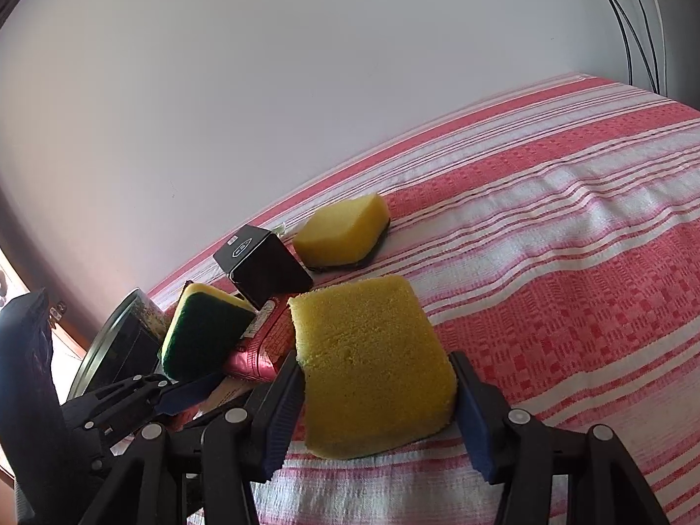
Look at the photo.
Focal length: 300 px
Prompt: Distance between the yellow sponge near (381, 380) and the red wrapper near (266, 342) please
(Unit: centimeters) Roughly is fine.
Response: 9 centimeters

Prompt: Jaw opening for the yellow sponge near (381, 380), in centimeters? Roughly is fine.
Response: Around 5 centimeters, I'd say.

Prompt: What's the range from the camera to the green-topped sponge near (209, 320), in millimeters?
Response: Roughly 167 millimeters from the viewpoint.

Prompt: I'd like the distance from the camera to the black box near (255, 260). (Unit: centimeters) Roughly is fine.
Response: 20 centimeters, roughly.

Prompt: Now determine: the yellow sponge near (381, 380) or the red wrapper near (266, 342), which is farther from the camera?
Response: The red wrapper is the farther one.

